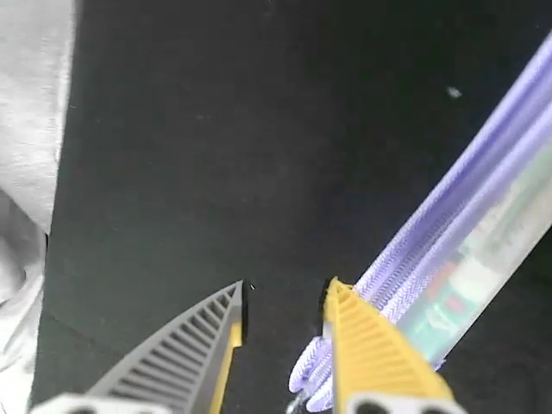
Operator: How far into the scene is the point at x=222, y=198, counting from the camera, in cm? Answer in a sentence.
Robot: The distance between the lens and the point at x=222, y=198 is 31.1 centimetres.
Operator: Give me the depth of the point at x=194, y=329. Give it in cm. Answer in a sentence.
Robot: The point at x=194, y=329 lies at roughly 10.2 centimetres from the camera.
Operator: Let me know the depth of the point at x=302, y=81. Give it in cm. Answer in a sentence.
Robot: From the viewpoint of this photo, the point at x=302, y=81 is 27.0 centimetres away.
Operator: What's the straight distance from the point at x=222, y=198 over to the point at x=302, y=81, in cm? Reply in plain English.
Robot: Straight-line distance, the point at x=222, y=198 to the point at x=302, y=81: 10.8 centimetres.
Operator: Which is at a greater distance from the camera, the point at x=361, y=158 or the point at x=235, y=235? Answer in a sentence.
Robot: Comparing the point at x=235, y=235 and the point at x=361, y=158, the more distant object is the point at x=235, y=235.
Operator: Give the depth of the point at x=238, y=319 relative to the camera. Give it in cm. Answer in a sentence.
Robot: In this image, the depth of the point at x=238, y=319 is roughly 11.5 centimetres.
Operator: Quick one: depth of the point at x=162, y=122, in cm? Answer in a sentence.
Robot: From the viewpoint of this photo, the point at x=162, y=122 is 32.3 centimetres away.
